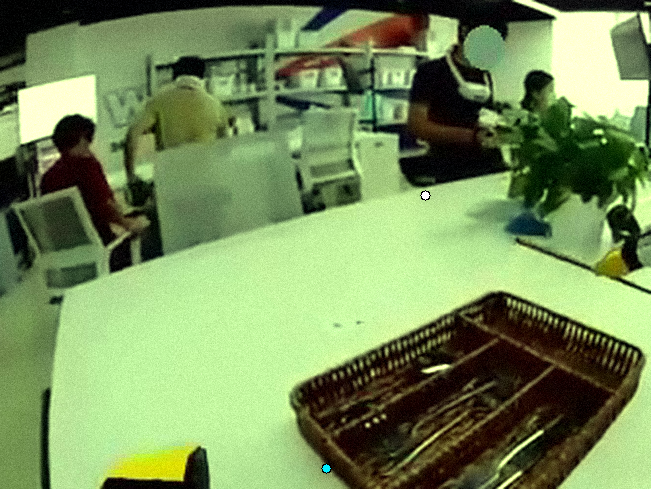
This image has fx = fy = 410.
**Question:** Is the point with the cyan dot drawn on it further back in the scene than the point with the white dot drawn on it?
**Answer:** No.

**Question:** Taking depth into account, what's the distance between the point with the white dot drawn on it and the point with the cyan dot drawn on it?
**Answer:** 38.6 inches.

